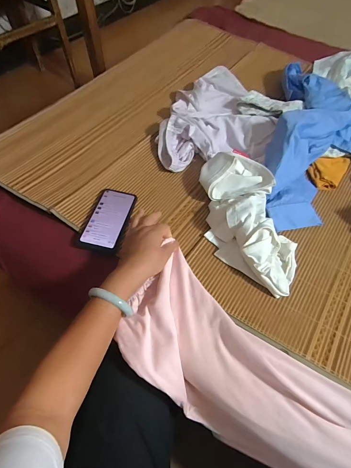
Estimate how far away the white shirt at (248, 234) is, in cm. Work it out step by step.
Opposite edges: (227, 152), (277, 298)
True size parallel to the image plane ≈ 31.2 cm
Apparent size = √((277 - 227)² + (298 - 152)²) = 154 px
Focal length ≈ 280 px
Depth = focal length × true size / apparent size = 280 × 31.2 / 154 = 56.7 cm
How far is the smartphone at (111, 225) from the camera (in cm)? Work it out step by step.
Opposite edges: (119, 191), (95, 249)
True size parallel to the image plane ≈ 13.1 cm
Apparent size = √((119 - 95)² + (249 - 191)²) = 63 px
Depth = focal length × true size / apparent size = 280 × 13.1 / 63 = 58.2 cm
